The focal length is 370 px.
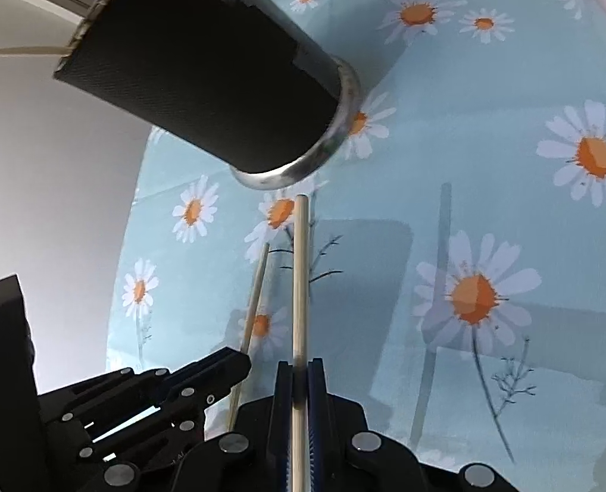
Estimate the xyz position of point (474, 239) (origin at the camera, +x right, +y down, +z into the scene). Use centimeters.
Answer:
(8.3, -0.5, 16.3)

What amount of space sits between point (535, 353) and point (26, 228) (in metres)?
1.433

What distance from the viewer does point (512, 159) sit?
0.525 ft

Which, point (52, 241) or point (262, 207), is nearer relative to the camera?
point (262, 207)

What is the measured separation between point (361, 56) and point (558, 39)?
139 mm

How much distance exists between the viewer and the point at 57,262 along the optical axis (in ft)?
3.734

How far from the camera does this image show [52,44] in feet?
3.569

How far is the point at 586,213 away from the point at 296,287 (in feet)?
0.451

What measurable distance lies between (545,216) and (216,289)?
216 millimetres

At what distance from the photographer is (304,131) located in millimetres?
217

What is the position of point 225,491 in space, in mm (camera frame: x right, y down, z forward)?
(-16, 50, 61)

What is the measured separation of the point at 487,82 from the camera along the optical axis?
176 mm

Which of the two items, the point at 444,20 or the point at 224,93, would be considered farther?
the point at 444,20

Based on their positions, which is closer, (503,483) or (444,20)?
(503,483)

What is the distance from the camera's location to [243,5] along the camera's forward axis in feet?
0.498

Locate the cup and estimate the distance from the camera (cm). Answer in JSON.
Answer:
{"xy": [205, 78], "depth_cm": 16.2}

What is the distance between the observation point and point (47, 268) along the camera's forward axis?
3.612ft

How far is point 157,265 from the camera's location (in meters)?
0.315
